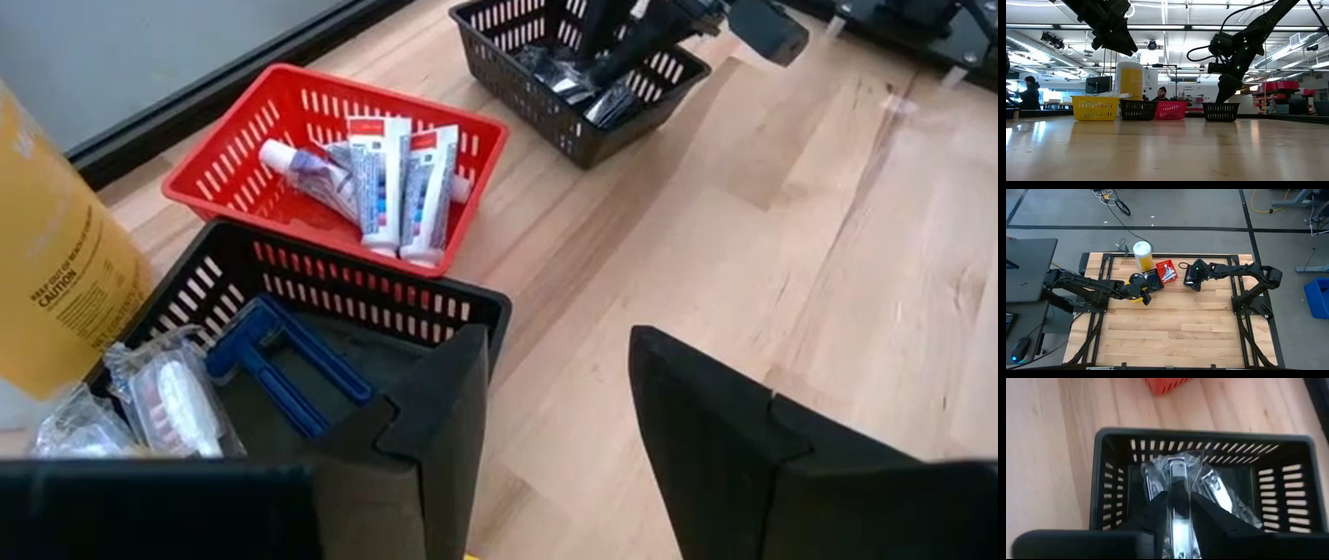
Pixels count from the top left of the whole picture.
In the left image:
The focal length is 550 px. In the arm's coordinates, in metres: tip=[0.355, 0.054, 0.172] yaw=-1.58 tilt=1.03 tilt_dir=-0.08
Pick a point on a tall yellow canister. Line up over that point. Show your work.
Tall yellow canister: at (32, 239)
Spot straight below the gripper: (489, 545)
Offset right in the picture ≈ -0.182 m
Offset up in the picture ≈ 0.079 m
Picture right, in the arm's axes = (cos(yaw), sin(yaw)) = (cos(-1.58), sin(-1.58)) = (-0.009, -1.000)
Picture up, in the arm's axes = (-sin(yaw), cos(yaw)) = (1.000, -0.009)
Move = offset right × picture right + offset up × picture up = -0.182 × (-0.009, -1.000) + 0.079 × (1.000, -0.009) = (0.081, 0.181) m
New position = tip + move = (0.355, 0.054) + (0.081, 0.181) = (0.436, 0.235) m
Length of the move = √(0.081² + 0.181²) = 0.198 m
Lined up before the move (within 0.02 m)? 0.198 ≥ 0.02, so no
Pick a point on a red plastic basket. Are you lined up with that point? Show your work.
Red plastic basket: at (241, 135)
Spot straight below the gripper: (489, 545)
Offset right in the picture ≈ -0.153 m
Offset up in the picture ≈ 0.202 m
Picture right, in the arm's axes = (cos(yaw), sin(yaw)) = (cos(-1.58), sin(-1.58)) = (-0.009, -1.000)
Picture up, in the arm's axes = (-sin(yaw), cos(yaw)) = (1.000, -0.009)
Move = offset right × picture right + offset up × picture up = -0.153 × (-0.009, -1.000) + 0.202 × (1.000, -0.009) = (0.203, 0.151) m
New position = tip + move = (0.355, 0.054) + (0.203, 0.151) = (0.558, 0.205) m
Length of the move = √(0.203² + 0.151²) = 0.253 m
Lined up (within 0.02 m)? 0.253 ≥ 0.02, so no
